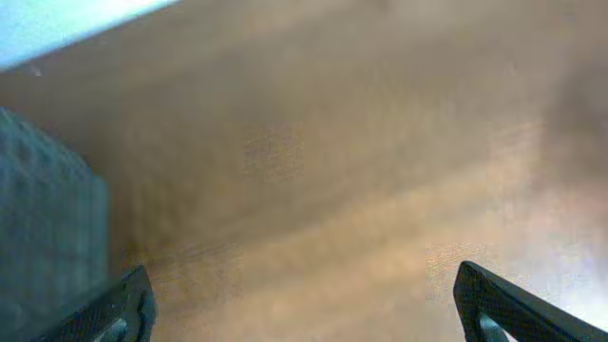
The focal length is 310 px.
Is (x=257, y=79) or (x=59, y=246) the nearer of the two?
(x=59, y=246)

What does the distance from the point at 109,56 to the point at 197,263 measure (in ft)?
1.20

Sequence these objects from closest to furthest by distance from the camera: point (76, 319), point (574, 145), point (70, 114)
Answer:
point (76, 319) < point (574, 145) < point (70, 114)

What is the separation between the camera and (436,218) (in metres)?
0.31

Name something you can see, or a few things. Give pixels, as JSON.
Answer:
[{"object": "black mesh basket", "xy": [47, 228]}]

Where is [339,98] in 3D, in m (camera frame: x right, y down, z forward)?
(0.042, -0.090, 0.379)

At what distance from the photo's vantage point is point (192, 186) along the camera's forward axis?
37.1cm

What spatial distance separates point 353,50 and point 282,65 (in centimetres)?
9.6

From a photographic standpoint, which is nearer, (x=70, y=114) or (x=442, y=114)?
(x=442, y=114)

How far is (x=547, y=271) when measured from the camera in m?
0.28

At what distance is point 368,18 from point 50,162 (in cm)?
40.7

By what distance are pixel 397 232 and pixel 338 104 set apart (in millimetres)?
165

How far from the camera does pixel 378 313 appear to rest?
28.9 centimetres

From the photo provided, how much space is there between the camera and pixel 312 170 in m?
0.35

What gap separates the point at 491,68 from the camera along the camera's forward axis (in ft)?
1.17

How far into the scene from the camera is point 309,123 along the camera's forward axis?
0.37 m

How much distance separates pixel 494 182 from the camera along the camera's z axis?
0.31 meters

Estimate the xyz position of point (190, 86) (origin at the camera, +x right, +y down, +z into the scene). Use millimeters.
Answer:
(-159, -118, 427)
